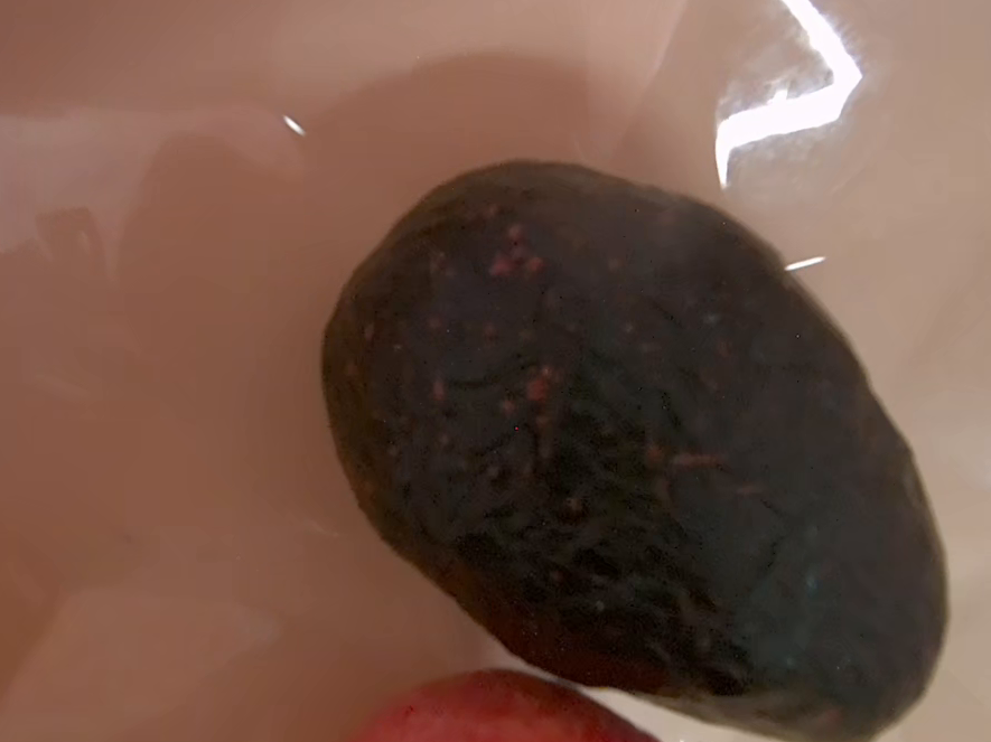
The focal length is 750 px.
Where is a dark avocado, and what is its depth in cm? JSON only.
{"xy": [620, 444], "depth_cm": 7.9}
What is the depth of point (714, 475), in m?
0.082
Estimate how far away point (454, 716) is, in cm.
8.7
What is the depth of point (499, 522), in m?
0.081
